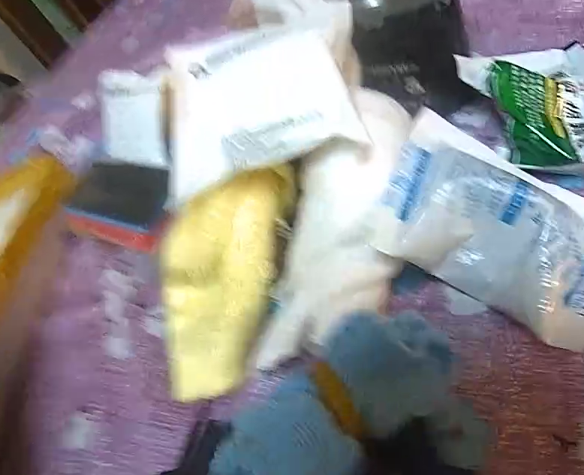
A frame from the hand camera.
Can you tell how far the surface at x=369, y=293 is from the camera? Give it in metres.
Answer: 0.130 m
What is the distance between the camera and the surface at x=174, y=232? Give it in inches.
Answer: 6.0 in
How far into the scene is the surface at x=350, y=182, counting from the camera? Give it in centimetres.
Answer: 13.9 cm
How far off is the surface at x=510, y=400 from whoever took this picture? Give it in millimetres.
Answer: 110 mm
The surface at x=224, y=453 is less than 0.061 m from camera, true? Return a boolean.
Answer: false
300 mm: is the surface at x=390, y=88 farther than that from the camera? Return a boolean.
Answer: false
